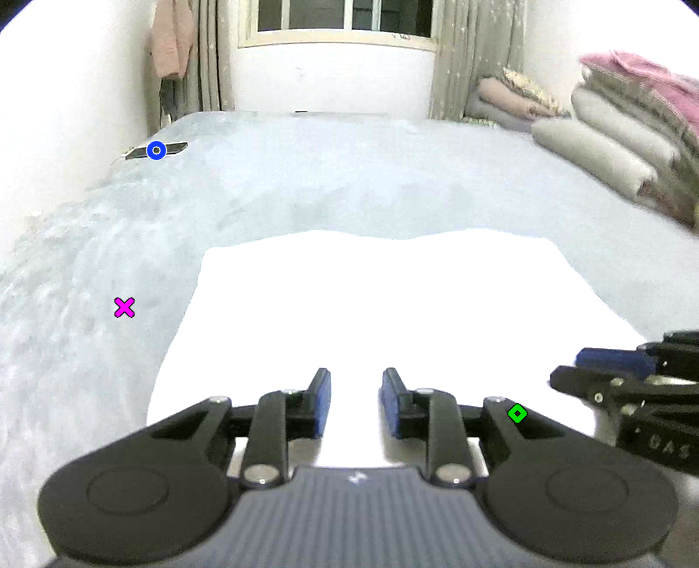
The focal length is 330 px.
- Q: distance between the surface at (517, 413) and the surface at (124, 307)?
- About 28.3cm apart.
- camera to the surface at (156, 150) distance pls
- Approximately 65.8cm.
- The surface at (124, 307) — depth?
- The surface at (124, 307) sits about 22.2cm away.
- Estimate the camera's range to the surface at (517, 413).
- The surface at (517, 413) sits about 8.6cm away.
